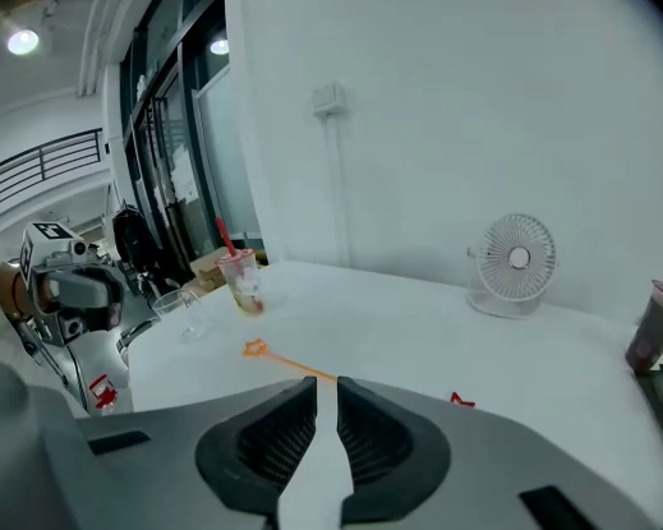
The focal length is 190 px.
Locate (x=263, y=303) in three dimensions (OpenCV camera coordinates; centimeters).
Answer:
(-15.7, 8.8, 42.4)

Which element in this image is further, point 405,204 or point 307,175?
point 307,175

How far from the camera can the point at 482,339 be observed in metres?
0.25

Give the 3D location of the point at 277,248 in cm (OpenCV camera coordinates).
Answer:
(-21.9, -7.0, 77.1)

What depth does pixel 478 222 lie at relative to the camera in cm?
42.2

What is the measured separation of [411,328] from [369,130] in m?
0.49

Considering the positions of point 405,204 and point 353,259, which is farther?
point 353,259

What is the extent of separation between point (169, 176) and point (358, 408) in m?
2.53

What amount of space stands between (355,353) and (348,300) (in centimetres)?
15.5

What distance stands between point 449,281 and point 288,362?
0.48m

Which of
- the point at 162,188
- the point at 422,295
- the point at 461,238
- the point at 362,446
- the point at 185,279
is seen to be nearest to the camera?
the point at 362,446

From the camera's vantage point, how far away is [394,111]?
0.42 metres

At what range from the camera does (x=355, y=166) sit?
52.3 centimetres

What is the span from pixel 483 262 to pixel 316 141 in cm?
54.7

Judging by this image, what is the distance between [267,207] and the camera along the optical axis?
71.3cm

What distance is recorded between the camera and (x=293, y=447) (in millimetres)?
64

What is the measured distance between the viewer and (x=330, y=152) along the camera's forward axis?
0.54 meters

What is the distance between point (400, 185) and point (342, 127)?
0.764 ft

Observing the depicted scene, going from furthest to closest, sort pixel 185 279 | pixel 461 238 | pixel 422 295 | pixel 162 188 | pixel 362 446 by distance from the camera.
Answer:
1. pixel 185 279
2. pixel 162 188
3. pixel 461 238
4. pixel 422 295
5. pixel 362 446

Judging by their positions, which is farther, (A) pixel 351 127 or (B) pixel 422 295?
(A) pixel 351 127

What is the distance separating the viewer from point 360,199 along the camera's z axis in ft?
1.81

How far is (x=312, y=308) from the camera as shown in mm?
412

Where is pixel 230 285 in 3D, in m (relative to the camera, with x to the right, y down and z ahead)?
(-0.210, 0.040, 0.370)
